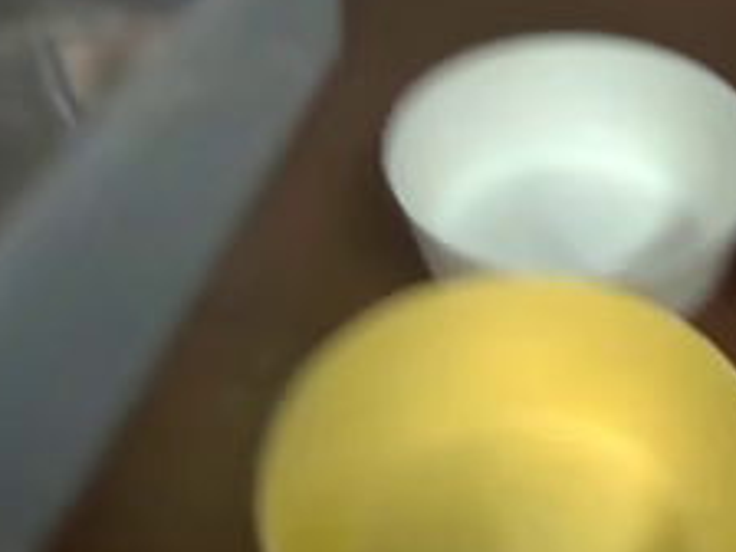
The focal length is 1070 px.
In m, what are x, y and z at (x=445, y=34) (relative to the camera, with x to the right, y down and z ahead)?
(0.035, -0.108, 0.468)

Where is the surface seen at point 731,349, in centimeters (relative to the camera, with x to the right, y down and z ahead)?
(11.4, 2.3, 32.7)

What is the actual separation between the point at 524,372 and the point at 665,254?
0.083m

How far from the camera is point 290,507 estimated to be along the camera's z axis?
0.871 feet

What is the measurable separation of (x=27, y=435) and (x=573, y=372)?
14.3 cm

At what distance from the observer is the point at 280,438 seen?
0.265 m

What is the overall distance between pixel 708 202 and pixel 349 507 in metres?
0.158

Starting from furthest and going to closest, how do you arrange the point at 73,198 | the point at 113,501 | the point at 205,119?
the point at 205,119
the point at 113,501
the point at 73,198

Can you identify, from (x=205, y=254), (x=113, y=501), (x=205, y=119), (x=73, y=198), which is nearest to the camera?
(x=73, y=198)

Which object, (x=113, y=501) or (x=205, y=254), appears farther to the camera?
(x=205, y=254)

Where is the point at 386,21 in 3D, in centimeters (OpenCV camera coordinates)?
(0.9, -11.6, 47.9)

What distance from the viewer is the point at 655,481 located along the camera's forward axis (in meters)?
0.289

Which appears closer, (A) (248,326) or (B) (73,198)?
(B) (73,198)

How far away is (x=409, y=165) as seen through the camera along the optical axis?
35.4cm

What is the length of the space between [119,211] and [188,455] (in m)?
0.076

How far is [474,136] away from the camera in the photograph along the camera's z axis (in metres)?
0.377

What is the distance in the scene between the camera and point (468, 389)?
0.305 meters

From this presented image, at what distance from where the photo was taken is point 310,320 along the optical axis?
1.167ft

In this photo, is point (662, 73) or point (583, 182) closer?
point (662, 73)

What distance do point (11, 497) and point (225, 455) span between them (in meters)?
0.061

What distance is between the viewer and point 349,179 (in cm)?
40.4

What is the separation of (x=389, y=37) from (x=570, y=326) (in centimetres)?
22.1

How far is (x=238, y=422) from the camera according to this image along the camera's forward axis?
1.084 ft
